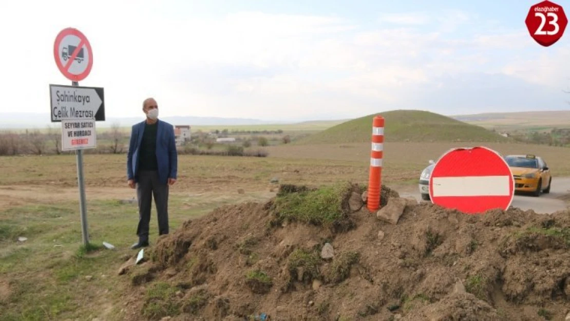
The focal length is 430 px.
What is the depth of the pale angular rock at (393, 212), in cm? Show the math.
Edges: (398, 197), (384, 221)
True size ≈ 29.3 cm
Size in the image = √((398 − 384)² + (221 − 197)²) = 28 px
Depth = focal length × true size / size in the image = 430 × 29.3 / 28 = 450.0 cm
